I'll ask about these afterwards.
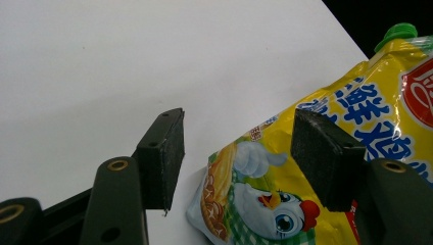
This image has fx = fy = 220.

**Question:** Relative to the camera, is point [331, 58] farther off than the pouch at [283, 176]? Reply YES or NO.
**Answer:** YES.

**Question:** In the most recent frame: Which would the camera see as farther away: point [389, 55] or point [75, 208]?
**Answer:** Point [389, 55].

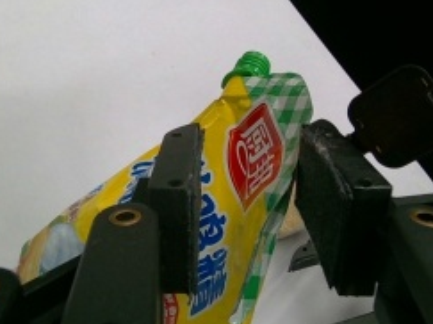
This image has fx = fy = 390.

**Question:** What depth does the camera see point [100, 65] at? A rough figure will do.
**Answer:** 13 inches.

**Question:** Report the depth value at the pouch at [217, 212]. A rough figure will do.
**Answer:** 6 inches.

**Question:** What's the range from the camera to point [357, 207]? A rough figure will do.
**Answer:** 3 inches.

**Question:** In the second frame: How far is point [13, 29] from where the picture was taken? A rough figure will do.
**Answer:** 12 inches.

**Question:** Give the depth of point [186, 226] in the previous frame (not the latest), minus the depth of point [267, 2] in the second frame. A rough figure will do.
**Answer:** -14 inches.

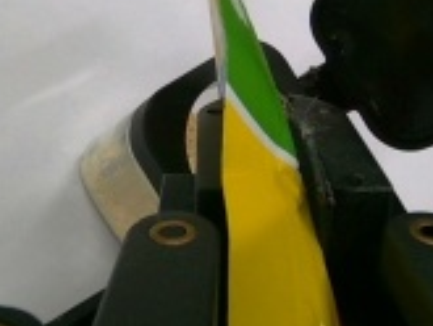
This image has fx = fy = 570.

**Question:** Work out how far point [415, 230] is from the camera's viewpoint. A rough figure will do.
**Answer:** 3 inches.

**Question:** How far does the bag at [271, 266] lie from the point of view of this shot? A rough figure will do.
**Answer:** 3 inches.

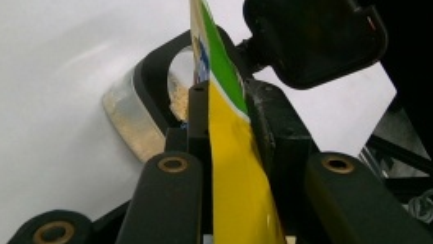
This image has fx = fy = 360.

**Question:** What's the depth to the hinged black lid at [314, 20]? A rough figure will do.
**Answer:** 8 inches.

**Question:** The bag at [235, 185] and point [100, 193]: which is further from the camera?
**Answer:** Point [100, 193].

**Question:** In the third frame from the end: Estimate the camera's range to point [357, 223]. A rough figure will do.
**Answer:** 3 inches.

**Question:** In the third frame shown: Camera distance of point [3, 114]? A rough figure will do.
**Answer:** 10 inches.

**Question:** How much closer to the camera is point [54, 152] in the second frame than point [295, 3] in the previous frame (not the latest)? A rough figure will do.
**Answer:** 3 inches.

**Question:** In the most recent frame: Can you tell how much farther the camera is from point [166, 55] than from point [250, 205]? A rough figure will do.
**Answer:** 5 inches.

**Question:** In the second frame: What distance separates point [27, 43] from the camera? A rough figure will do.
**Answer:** 12 inches.

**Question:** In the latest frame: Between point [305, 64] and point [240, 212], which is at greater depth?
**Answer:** Point [305, 64].

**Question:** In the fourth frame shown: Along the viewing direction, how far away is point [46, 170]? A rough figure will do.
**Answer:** 9 inches.

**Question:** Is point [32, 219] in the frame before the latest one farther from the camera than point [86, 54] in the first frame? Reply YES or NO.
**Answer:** YES.

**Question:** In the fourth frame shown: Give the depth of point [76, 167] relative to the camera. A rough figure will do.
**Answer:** 10 inches.

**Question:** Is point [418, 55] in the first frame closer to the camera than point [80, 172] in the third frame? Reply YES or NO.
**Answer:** YES.

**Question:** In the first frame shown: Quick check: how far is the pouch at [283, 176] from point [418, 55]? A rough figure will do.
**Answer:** 4 inches.

